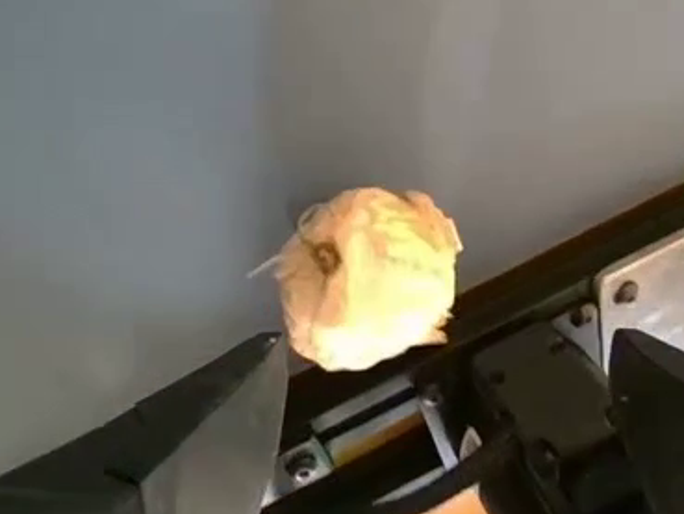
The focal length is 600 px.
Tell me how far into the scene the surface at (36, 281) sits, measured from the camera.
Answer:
Looking through the camera, the surface at (36, 281) is about 15.6 centimeters away.
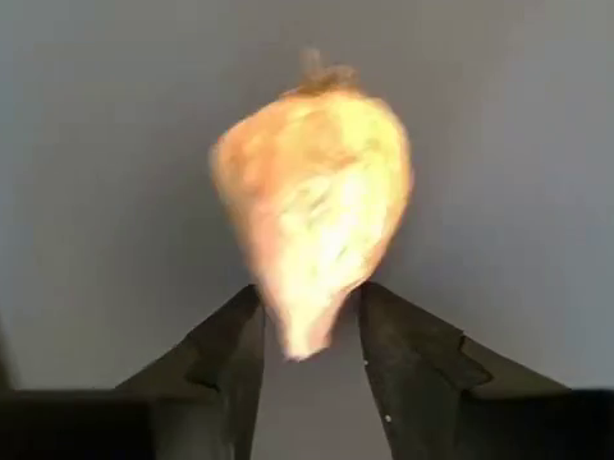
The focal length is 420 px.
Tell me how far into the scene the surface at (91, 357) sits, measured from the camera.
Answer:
Looking through the camera, the surface at (91, 357) is about 13.5 centimeters away.
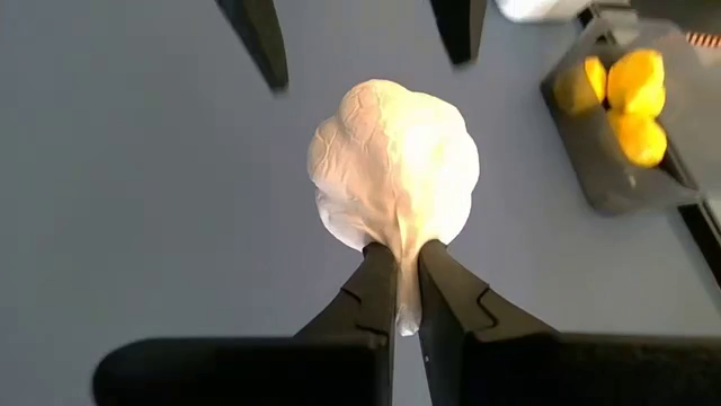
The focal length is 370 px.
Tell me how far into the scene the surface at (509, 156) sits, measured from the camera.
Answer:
Looking through the camera, the surface at (509, 156) is about 37.3 centimeters away.
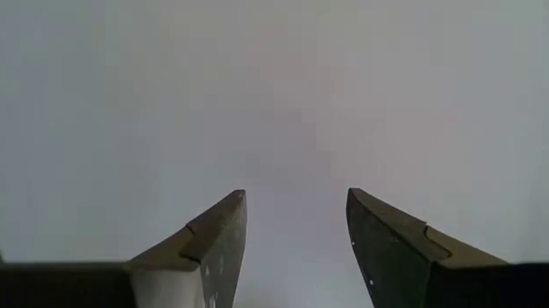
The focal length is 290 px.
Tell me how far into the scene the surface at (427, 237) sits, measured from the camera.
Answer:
Looking through the camera, the surface at (427, 237) is about 6.8 centimeters away.
